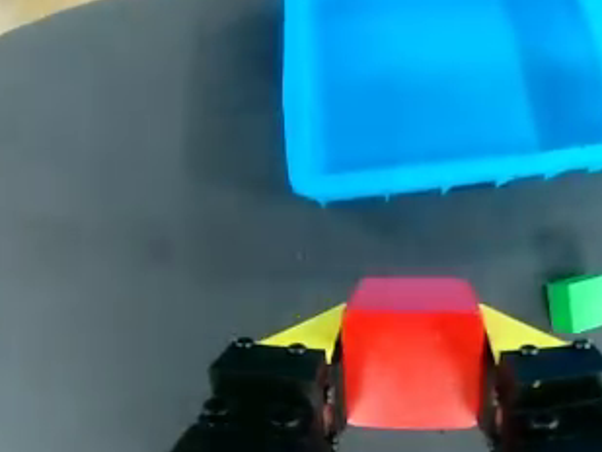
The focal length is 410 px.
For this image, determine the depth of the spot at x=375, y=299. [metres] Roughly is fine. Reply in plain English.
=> From the viewpoint of this photo, the spot at x=375, y=299 is 0.10 m away.
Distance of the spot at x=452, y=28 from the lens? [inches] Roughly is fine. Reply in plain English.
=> The distance from the camera to the spot at x=452, y=28 is 9 in.
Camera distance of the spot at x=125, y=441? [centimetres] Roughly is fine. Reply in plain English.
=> The spot at x=125, y=441 appears at a camera distance of 24 cm.
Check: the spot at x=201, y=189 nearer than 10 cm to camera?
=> no
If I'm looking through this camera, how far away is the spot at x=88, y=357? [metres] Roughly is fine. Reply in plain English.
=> From the viewpoint of this photo, the spot at x=88, y=357 is 0.25 m away.
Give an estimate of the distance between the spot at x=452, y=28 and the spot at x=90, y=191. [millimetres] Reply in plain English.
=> As the crow flies, the spot at x=452, y=28 to the spot at x=90, y=191 is 278 mm.
